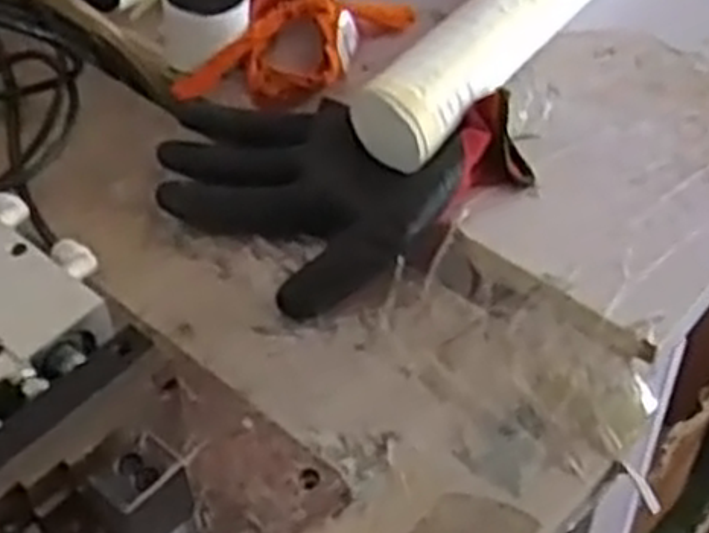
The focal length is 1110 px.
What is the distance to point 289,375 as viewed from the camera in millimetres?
541

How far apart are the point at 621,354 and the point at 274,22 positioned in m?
0.291

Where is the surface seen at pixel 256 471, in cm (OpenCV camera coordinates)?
(-4.2, 8.9, 49.8)

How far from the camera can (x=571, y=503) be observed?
0.495 m

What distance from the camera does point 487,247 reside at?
571mm

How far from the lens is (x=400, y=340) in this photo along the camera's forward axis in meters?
0.552

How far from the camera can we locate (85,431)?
0.473 meters

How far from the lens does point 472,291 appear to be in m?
0.556

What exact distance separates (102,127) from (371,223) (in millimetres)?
196

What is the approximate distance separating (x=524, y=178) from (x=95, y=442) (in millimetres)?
261

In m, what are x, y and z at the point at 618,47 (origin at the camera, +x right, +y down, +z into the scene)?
(0.167, -0.137, 0.680)

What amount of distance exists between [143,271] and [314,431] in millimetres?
140

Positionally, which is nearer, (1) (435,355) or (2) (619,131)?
(1) (435,355)

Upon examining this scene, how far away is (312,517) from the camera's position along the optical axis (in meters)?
0.488

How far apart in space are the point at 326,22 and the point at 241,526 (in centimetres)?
31.6

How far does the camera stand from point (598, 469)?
0.502 metres

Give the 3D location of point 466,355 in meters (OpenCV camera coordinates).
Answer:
(0.055, 0.043, 0.540)

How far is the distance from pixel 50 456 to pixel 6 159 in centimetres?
25.0

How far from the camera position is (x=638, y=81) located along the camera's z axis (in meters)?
0.655
